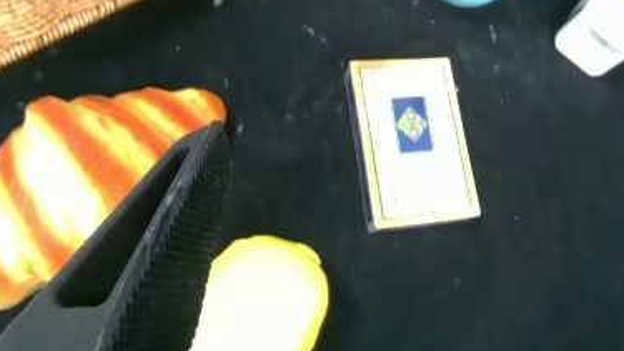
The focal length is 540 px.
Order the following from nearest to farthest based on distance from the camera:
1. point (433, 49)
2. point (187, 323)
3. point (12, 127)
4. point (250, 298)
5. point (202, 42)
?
point (187, 323)
point (250, 298)
point (12, 127)
point (202, 42)
point (433, 49)

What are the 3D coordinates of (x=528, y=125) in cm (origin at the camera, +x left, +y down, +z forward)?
(-14.0, -3.2, 33.1)

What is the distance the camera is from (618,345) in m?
0.30

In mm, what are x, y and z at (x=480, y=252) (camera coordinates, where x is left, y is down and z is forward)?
(-98, 44, 304)

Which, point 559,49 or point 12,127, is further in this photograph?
point 559,49

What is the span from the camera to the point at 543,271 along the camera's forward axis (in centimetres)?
30.5

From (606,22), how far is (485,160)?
11.9cm

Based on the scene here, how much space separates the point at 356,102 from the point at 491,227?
0.11 metres

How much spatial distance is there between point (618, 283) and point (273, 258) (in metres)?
0.22

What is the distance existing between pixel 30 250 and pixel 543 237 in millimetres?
264

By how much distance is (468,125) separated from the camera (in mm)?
325

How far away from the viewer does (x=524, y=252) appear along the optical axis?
30.7 cm

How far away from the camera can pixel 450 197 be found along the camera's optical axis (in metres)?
0.29

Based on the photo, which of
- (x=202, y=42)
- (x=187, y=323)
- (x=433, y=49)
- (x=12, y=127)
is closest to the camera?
(x=187, y=323)

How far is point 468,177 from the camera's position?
0.30m

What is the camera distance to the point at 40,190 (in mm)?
238

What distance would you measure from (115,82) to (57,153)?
0.247ft

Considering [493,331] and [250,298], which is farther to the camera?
[493,331]

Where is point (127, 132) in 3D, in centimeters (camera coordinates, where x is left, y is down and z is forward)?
(8.2, -2.0, 25.3)

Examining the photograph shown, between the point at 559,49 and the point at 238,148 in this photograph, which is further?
the point at 559,49

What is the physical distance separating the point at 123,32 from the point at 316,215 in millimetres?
148

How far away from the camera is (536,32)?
352 mm

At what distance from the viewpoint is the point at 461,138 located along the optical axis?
303 millimetres
